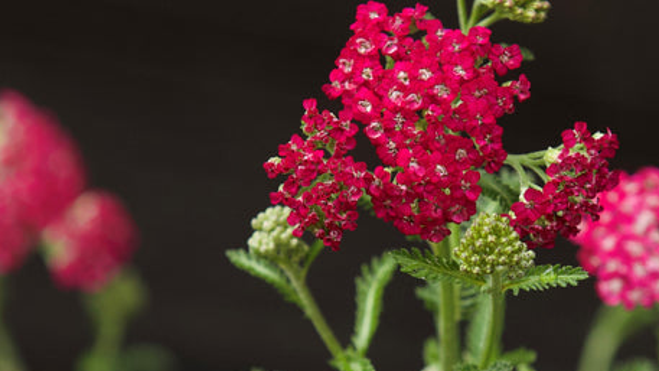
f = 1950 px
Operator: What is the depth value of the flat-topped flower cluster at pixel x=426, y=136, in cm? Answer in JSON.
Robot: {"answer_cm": 35.4}
